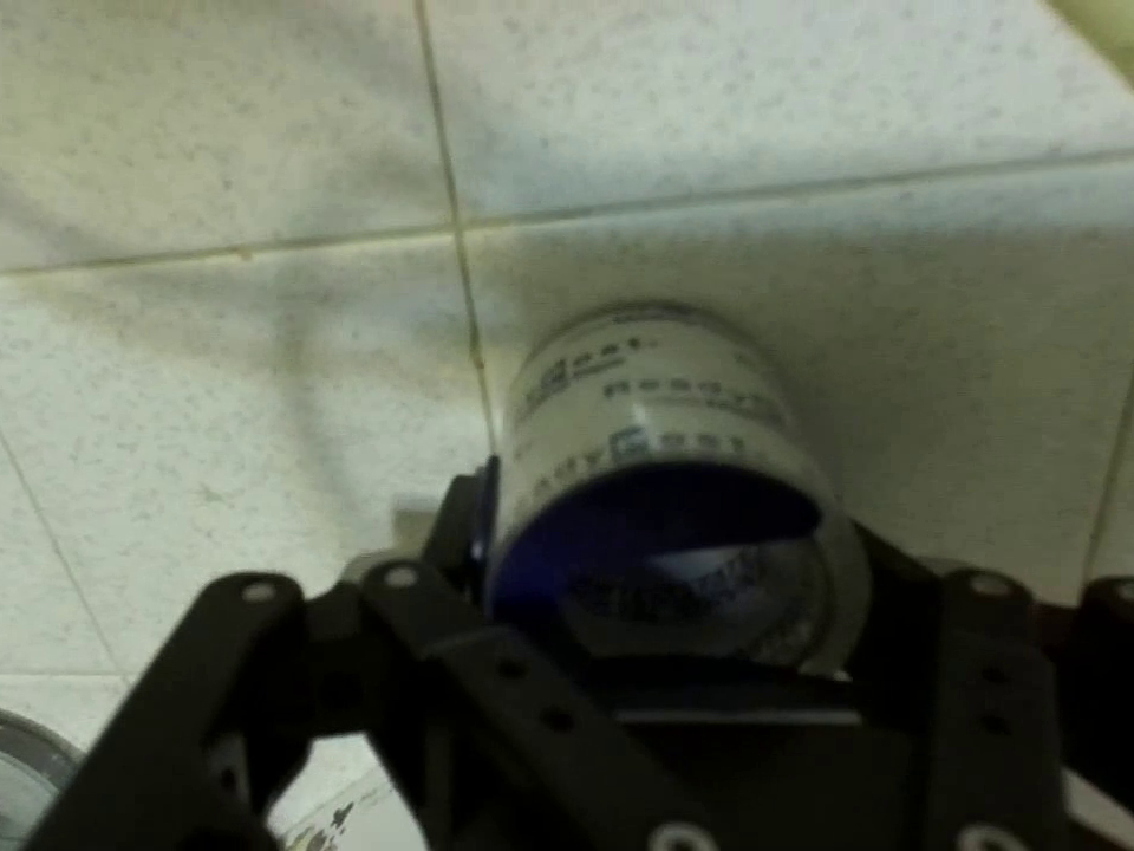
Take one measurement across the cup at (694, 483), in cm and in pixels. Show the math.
Physical span ≈ 4.8 cm
Edges: (501, 469), (836, 495)
Apparent span = √((836 − 501)² + (495 − 469)²) = 336 px
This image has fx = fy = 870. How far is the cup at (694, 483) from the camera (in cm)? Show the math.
Distance from the camera = focal length × physical span ÷ apparent span = 870 × 4.8 ÷ 336 = 12.4 cm
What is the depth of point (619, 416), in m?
0.125
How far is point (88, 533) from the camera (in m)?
0.200
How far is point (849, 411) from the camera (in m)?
0.154
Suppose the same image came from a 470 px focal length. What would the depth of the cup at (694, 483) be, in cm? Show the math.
Distance from the camera = focal length × physical span ÷ apparent span = 470 × 4.8 ÷ 336 = 6.7 cm
